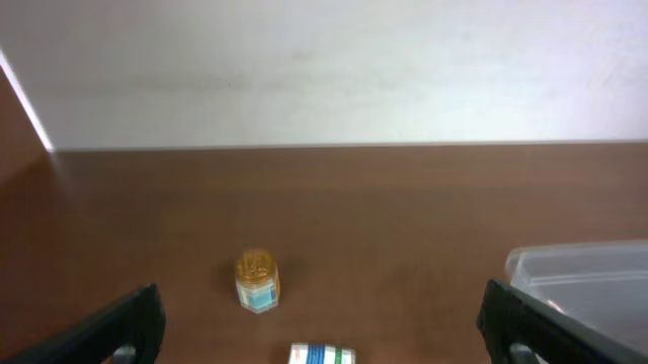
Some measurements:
Q: The gold lid seen at (255, 263) — how wide is it in reality, in inches? Leave out the unit.
A: 1.5
Q: Estimate the distance from the camera to the gold lid seen at (255, 263). (Unit: inches) Leave out the unit.
A: 12.6
